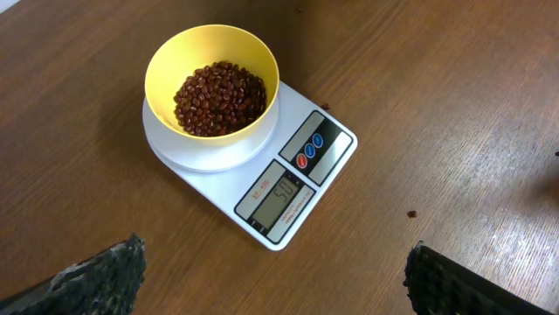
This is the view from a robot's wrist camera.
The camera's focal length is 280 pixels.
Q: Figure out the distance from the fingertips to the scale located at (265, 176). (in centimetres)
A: Distance from the claw tips to the scale located at (265, 176) is estimated at 19.6 cm.
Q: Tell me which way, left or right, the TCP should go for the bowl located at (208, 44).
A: From the hand's current position, the bowl located at (208, 44) is to the left.
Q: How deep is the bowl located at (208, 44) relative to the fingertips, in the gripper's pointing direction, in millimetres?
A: The axial distance from the jaws to the bowl located at (208, 44) is 237 mm.
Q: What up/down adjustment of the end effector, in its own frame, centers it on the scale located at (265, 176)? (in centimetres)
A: The up/down offset of the scale located at (265, 176) from the tool axis, in the gripper frame, is 7.2 cm down.
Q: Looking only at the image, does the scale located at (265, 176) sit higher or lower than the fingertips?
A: The scale located at (265, 176) is higher in the image.
